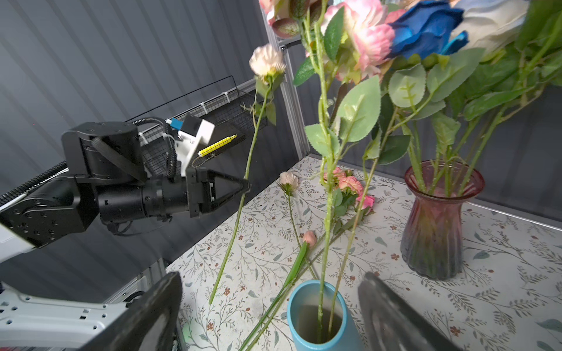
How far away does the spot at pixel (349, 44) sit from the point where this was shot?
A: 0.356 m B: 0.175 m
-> B
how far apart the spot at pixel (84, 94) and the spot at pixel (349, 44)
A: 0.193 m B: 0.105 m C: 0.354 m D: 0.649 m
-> D
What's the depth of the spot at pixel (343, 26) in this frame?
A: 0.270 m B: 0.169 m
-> B
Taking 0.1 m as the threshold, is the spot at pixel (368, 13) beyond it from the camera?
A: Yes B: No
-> A
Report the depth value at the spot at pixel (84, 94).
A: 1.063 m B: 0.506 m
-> B
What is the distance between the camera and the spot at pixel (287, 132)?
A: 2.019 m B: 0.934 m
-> B
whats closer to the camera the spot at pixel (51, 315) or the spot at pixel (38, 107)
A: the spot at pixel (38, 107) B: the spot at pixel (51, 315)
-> B
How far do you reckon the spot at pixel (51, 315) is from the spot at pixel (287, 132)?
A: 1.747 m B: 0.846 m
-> B
